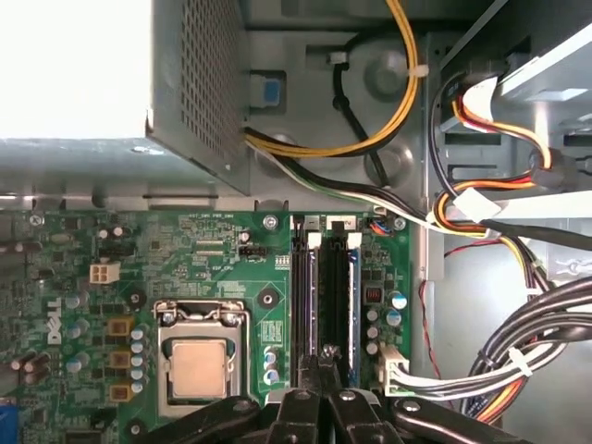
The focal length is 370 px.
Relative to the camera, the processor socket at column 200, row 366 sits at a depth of 0.20 m.
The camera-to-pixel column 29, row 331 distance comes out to 0.21 m.
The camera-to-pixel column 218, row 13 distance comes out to 0.13 m.
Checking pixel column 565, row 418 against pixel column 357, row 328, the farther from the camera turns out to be pixel column 565, row 418.
